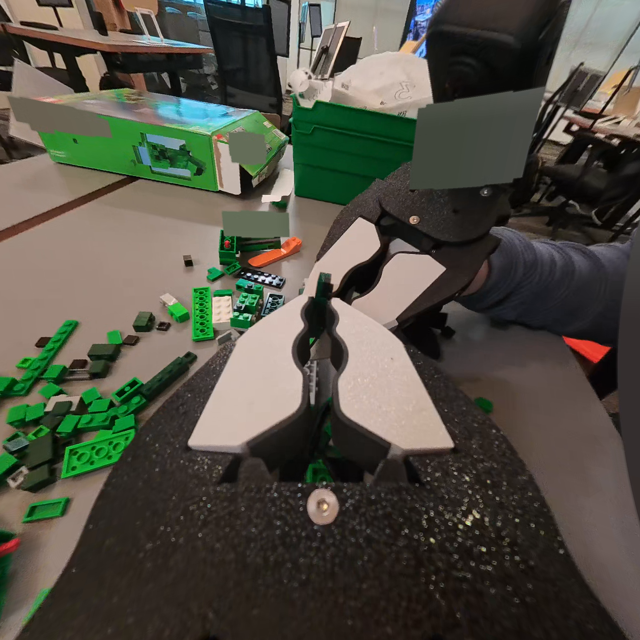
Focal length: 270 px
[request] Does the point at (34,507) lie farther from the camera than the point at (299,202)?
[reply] No.
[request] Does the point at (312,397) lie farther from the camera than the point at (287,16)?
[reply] No.
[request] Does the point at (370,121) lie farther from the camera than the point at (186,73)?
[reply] No.
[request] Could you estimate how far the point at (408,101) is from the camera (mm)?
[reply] Approximately 330 millimetres.
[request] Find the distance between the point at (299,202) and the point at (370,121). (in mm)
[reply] About 145 millimetres apart.
